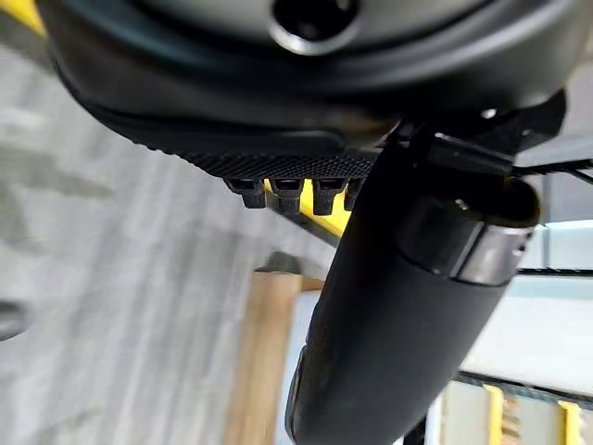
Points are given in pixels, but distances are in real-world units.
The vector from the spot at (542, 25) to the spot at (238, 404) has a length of 0.995 m.
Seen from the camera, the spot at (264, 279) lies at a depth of 0.909 m.
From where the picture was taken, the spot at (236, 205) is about 0.809 m away.
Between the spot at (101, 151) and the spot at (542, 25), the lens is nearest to the spot at (542, 25).
